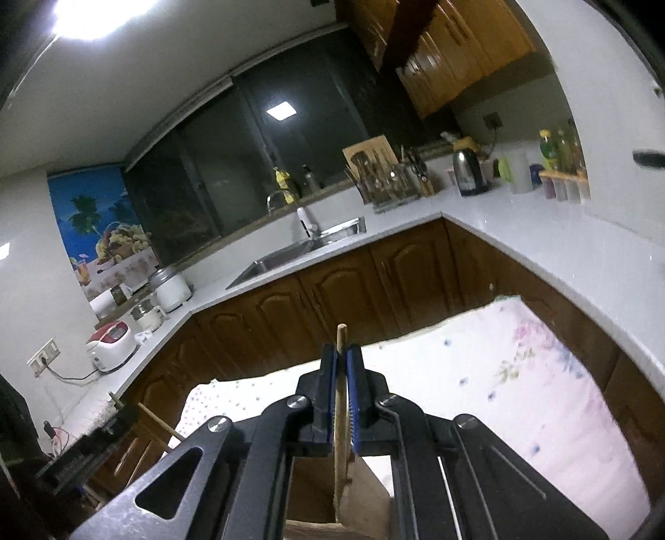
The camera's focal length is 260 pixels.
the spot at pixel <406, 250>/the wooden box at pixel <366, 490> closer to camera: The wooden box at pixel <366, 490>.
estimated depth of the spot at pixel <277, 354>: 1379 millimeters.
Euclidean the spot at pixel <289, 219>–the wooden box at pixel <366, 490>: 1618 millimeters.
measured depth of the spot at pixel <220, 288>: 1449 millimeters.
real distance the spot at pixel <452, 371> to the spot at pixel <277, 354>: 1182 millimeters.
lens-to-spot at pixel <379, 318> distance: 1252 millimeters.
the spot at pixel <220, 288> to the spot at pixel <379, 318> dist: 960 millimeters.
